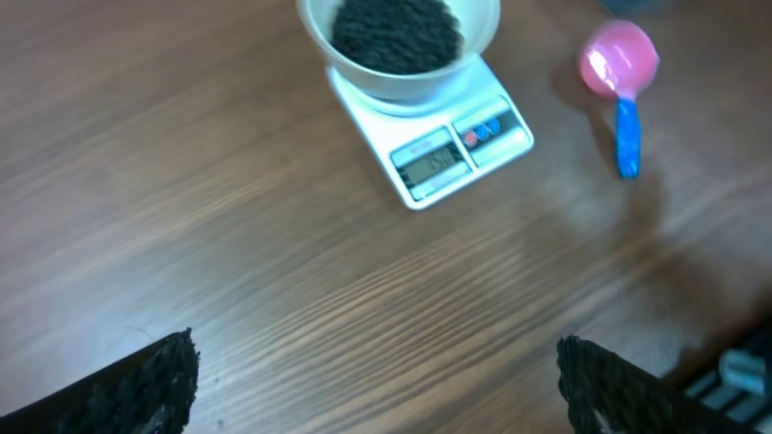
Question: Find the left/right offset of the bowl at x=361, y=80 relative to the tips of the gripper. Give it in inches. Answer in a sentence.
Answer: Compared with the fingertips, the bowl at x=361, y=80 sits off to the side by 0.9in to the left.

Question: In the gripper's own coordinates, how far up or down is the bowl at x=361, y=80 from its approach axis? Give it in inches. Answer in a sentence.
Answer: The TCP, moving up or down in the gripper frame to center on the bowl at x=361, y=80, needs to go 1.2in up.

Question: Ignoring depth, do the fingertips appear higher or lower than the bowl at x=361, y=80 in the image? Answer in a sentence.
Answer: The fingertips are lower in the image.

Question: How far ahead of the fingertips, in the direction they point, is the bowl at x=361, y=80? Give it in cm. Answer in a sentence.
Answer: In the gripper's forward direction, the gap from the tips to the bowl at x=361, y=80 measures 27.7cm.

